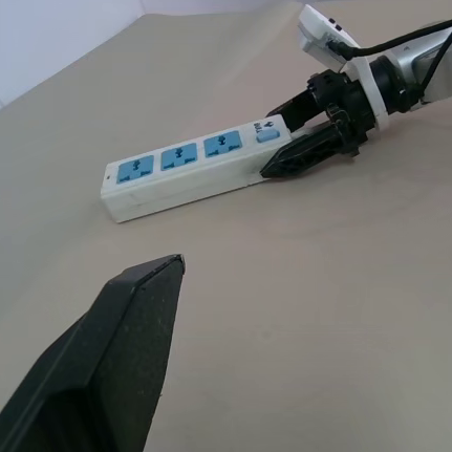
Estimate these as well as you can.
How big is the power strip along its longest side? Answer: 17.6 centimetres
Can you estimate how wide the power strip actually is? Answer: 5.7 centimetres
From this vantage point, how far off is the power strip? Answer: 36.9 centimetres
